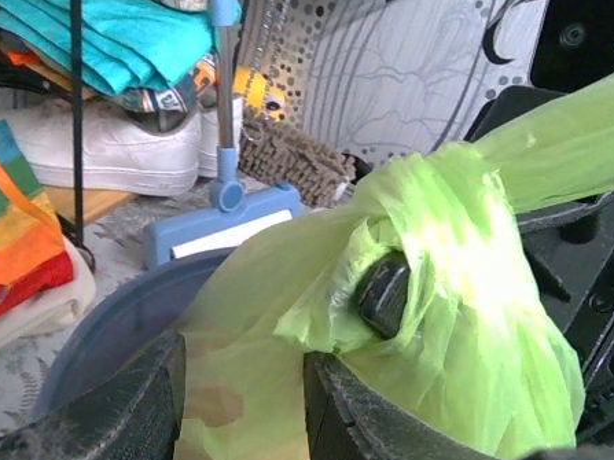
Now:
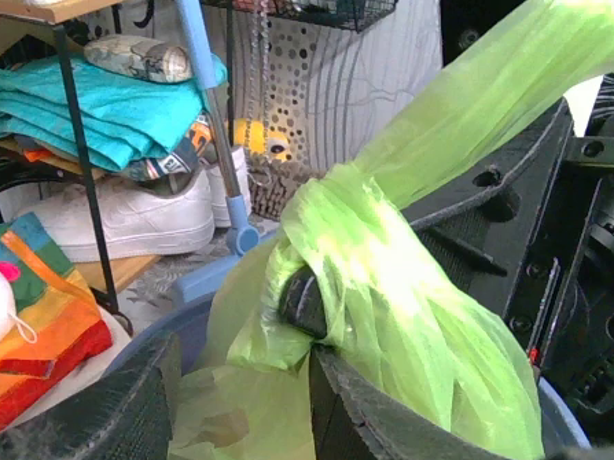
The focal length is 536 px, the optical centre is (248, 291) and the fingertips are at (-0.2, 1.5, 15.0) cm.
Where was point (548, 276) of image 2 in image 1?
[613, 312]
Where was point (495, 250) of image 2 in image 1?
[562, 273]
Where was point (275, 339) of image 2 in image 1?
[340, 328]
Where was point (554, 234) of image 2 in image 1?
out of view
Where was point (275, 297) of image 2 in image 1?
[353, 281]
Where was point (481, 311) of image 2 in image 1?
[562, 343]
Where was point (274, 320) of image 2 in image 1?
[343, 307]
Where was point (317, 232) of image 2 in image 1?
[420, 218]
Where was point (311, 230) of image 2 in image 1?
[413, 213]
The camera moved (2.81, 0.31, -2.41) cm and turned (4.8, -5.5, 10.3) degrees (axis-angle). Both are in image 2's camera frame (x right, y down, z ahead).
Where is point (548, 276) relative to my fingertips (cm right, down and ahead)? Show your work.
Match in image 1: (613, 312)
Lens distortion: small
With the camera's turn undone = (613, 312) rotated by (-4.8, 5.5, -10.3) degrees = (696, 285)
Disparity in x = 696 - 548 = 148 px
Pixels from centre = 696 - 248 = 448 px
Depth = (focal length · move right - pixels from centre · move ahead) / disparity = (536 · 2.81 - 448 · (-2.41)) / 148 = (1506.16 - (-1079.68)) / 148 = 2585.84 / 148 = 17.5 cm
Right of the camera = (x - centre x) · depth / focal length = (548 - 248) · 17.5 / 536 = 9.8 cm
Down from the camera = (y - centre y) · depth / focal length = (276 - 291) · 17.5 / 536 = -0.5 cm
Offset = (right, down, depth) - fingertips = (9.8, -0.5, 17.5) - (-0.2, 1.5, 15.0) = (10.0, -2.0, 2.5) cm
Between the fingers? no
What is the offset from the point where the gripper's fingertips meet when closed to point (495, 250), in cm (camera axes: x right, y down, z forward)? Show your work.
Match in image 1: (562, 273)
Lens distortion: small
With the camera's turn undone = (562, 273) rotated by (-4.8, 5.5, -10.3) degrees = (629, 254)
Disparity in x = 629 - 495 = 134 px
Pixels from centre = 629 - 248 = 381 px
Depth = (focal length · move right - pixels from centre · move ahead) / disparity = (536 · 2.81 - 381 · (-2.41)) / 134 = (1506.16 - (-918.21)) / 134 = 2424.37 / 134 = 18.1 cm
Right of the camera = (x - centre x) · depth / focal length = (495 - 248) · 18.1 / 536 = 8.3 cm
Down from the camera = (y - centre y) · depth / focal length = (250 - 291) · 18.1 / 536 = -1.4 cm
Offset = (right, down, depth) - fingertips = (8.3, -1.4, 18.1) - (-0.2, 1.5, 15.0) = (8.5, -2.9, 3.1) cm
Between the fingers? no
